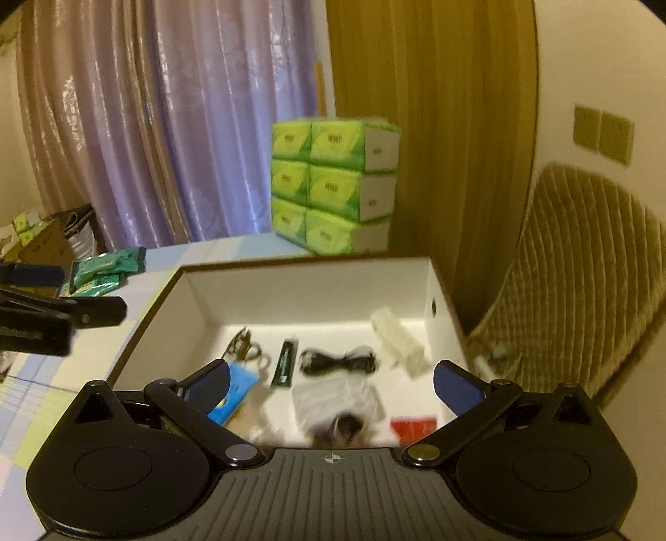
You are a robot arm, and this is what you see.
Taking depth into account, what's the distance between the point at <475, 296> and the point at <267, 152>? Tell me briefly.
111.2 centimeters

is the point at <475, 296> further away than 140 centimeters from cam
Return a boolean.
false

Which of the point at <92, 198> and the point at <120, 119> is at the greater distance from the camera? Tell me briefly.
The point at <92, 198>.

